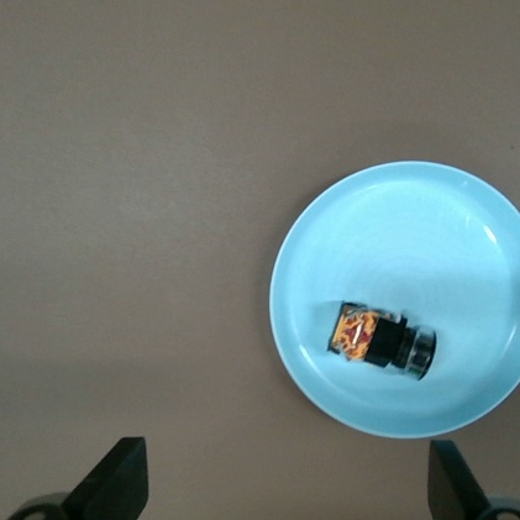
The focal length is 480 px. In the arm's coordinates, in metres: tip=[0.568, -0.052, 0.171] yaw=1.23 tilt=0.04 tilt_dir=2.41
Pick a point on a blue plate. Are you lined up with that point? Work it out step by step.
Blue plate: pixel (416, 239)
Where the gripper would land: (299, 364)
Gap right in the picture ≈ 0.083 m
Gap up in the picture ≈ 0.084 m
Picture right, in the arm's axes = (cos(yaw), sin(yaw)) = (cos(1.23), sin(1.23)) = (0.334, 0.942)
Picture up, in the arm's axes = (-sin(yaw), cos(yaw)) = (-0.942, 0.334)
Move = gap right × picture right + gap up × picture up = 0.083 × (0.334, 0.942) + 0.084 × (-0.942, 0.334) = (-0.051, 0.106) m
Goal = tip + move = (0.568, -0.052) + (-0.051, 0.106) = (0.517, 0.054) m
Length of the move = √((-0.051)² + 0.106²) = 0.118 m
Lined up (within 0.02 m)? 0.118 ≥ 0.02, so no
